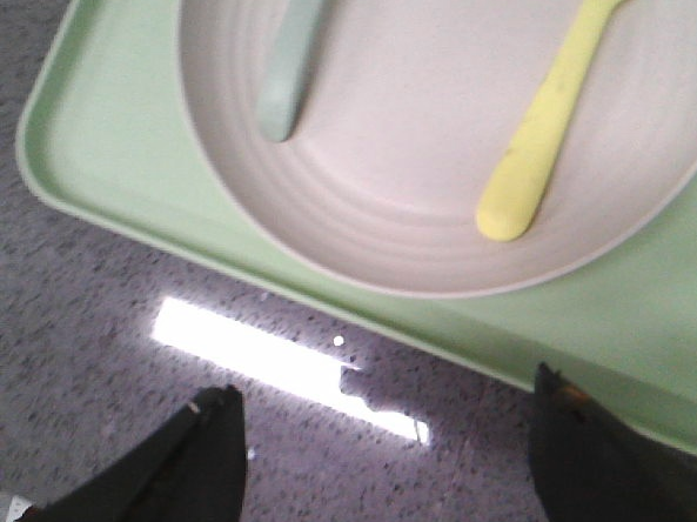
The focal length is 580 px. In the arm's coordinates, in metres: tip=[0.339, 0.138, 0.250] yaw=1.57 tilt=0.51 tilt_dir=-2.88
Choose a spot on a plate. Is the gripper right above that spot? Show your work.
Plate: at (421, 89)
Spot straight below the gripper: (431, 382)
Error right in the image ≈ 0.001 m
Error up in the image ≈ 0.128 m
Image right, in the arm's axes = (cos(yaw), sin(yaw)) = (cos(1.57), sin(1.57)) = (0.001, 1.000)
Image up, in the arm's axes = (-sin(yaw), cos(yaw)) = (-1.000, 0.001)
Move = error right × image right + error up × image up = 0.001 × (0.001, 1.000) + 0.128 × (-1.000, 0.001) = (-0.128, 0.001) m
Goal = tip + move = (0.339, 0.138) + (-0.128, 0.001) = (0.211, 0.139) m
Distance to move = √((-0.128)² + 0.001²) = 0.128 m
Lined up (within 0.02 m)? 0.128 ≥ 0.02, so no
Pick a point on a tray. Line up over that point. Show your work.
Tray: at (649, 325)
Spot straight below the gripper: (431, 382)
Error right in the image ≈ 0.089 m
Error up in the image ≈ 0.022 m
Image right, in the arm's axes = (cos(yaw), sin(yaw)) = (cos(1.57), sin(1.57)) = (0.001, 1.000)
Image up, in the arm's axes = (-sin(yaw), cos(yaw)) = (-1.000, 0.001)
Move = error right × image right + error up × image up = 0.089 × (0.001, 1.000) + 0.022 × (-1.000, 0.001) = (-0.022, 0.089) m
Goal = tip + move = (0.339, 0.138) + (-0.022, 0.089) = (0.317, 0.227) m
Distance to move = √((-0.022)² + 0.089²) = 0.092 m
Lined up before the move (within 0.02 m)? 0.092 ≥ 0.02, so no
